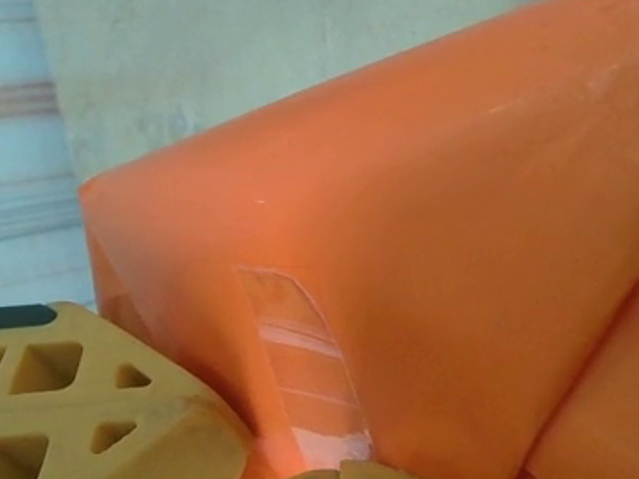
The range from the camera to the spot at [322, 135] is 8.5 centimetres.
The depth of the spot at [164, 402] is 10.3 centimetres.
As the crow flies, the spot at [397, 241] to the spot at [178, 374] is 5.0 centimetres.
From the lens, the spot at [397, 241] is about 7.3 centimetres away.
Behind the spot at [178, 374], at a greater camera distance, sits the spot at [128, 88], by 38.8 centimetres.
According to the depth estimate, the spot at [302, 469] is 10.5 centimetres from the camera.
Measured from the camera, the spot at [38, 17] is 61.0 centimetres away.
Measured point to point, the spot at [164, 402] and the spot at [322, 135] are 4.6 centimetres apart.
